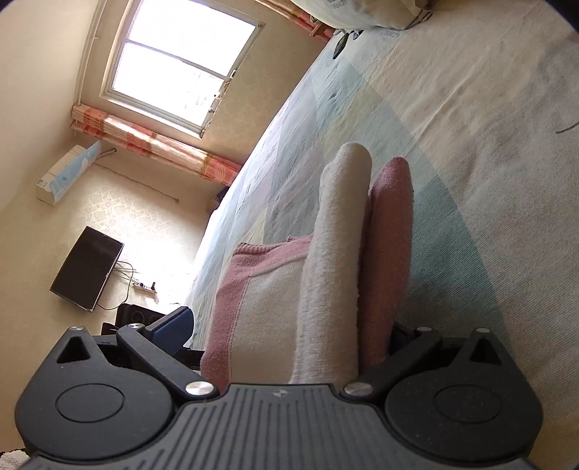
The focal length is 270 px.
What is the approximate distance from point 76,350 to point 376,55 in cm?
67.9

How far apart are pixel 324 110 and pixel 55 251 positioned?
2.492 meters

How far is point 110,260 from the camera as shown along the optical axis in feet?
6.605

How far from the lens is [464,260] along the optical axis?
0.173 m

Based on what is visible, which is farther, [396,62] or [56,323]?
[56,323]

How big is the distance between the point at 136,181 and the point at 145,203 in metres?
0.349

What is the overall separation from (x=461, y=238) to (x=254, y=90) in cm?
257.1

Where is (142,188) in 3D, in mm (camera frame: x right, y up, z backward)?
(-1555, 670, -2724)

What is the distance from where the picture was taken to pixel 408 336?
9.0 cm

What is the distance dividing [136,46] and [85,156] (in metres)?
1.303

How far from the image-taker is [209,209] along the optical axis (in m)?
3.084

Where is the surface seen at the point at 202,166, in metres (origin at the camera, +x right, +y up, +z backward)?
(-0.822, 0.861, -2.695)

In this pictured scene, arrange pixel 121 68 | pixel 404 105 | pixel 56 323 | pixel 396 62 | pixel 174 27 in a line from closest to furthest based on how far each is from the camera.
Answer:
1. pixel 404 105
2. pixel 396 62
3. pixel 56 323
4. pixel 174 27
5. pixel 121 68

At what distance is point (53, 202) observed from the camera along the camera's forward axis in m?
1.924

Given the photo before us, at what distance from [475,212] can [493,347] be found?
15.7cm

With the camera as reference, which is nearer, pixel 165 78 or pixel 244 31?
pixel 244 31

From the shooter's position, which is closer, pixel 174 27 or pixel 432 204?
pixel 432 204

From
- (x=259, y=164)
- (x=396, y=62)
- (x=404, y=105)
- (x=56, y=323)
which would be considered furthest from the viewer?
(x=56, y=323)

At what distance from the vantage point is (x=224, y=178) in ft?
9.081

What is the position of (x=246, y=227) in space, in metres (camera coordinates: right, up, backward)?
(-0.109, 0.068, -0.870)

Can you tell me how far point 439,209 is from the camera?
0.215 m

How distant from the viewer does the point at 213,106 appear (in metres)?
2.424

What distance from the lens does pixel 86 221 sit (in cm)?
215.6
